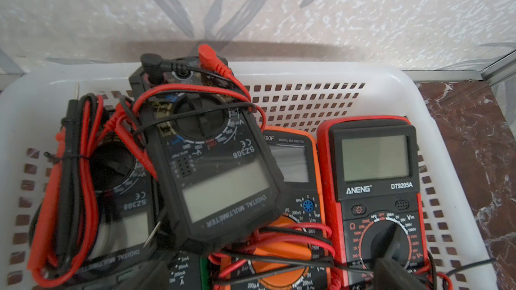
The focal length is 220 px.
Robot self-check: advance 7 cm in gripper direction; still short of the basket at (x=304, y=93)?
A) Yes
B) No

A

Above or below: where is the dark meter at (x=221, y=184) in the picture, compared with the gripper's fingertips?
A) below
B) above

B

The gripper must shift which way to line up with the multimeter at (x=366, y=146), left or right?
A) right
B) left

A

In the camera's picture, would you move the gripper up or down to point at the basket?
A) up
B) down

A

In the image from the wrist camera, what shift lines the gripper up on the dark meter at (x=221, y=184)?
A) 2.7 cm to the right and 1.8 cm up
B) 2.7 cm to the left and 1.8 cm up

B

